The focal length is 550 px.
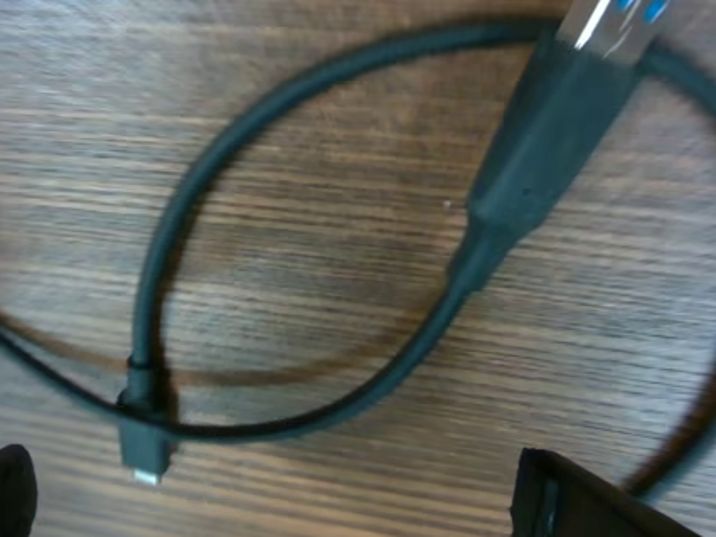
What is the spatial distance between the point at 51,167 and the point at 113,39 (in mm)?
29

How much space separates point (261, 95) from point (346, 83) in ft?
0.05

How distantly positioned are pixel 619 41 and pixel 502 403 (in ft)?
0.23

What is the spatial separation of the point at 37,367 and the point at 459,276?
0.10 metres

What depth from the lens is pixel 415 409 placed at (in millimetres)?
121

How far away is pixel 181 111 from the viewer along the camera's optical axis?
0.09 meters

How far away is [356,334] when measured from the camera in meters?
0.11

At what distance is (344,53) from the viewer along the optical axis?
8.7cm

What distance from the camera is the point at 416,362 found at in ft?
0.37

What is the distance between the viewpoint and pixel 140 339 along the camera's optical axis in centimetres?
11.6

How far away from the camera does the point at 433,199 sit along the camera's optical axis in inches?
3.83

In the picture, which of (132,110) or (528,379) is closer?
(132,110)

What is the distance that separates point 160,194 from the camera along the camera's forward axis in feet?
0.33

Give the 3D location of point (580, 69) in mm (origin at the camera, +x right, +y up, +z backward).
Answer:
(30, 27, -80)

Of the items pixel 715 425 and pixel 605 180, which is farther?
pixel 715 425

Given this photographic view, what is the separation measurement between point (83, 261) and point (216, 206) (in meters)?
0.03

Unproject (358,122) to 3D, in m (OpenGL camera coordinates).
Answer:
(0.000, 0.024, -0.092)

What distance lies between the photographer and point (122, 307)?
11.4 centimetres

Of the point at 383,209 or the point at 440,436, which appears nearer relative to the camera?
the point at 383,209

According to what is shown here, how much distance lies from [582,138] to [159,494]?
0.435ft

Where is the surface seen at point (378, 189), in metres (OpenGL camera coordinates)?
(0.003, 0.014, -0.097)
